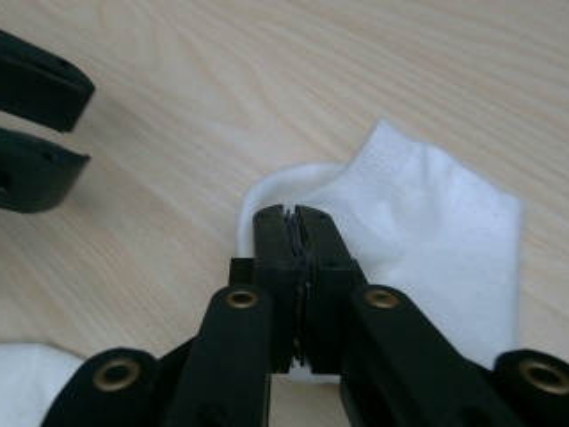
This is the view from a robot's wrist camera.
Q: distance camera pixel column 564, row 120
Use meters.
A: 0.182 meters
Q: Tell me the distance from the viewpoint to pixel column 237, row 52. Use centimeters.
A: 18.9 centimeters
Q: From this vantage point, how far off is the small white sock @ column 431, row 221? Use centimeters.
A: 11.9 centimeters
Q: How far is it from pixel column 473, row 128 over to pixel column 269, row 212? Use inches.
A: 4.8 inches
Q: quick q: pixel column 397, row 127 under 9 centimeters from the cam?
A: no
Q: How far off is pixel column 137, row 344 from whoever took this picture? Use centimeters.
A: 12.7 centimeters
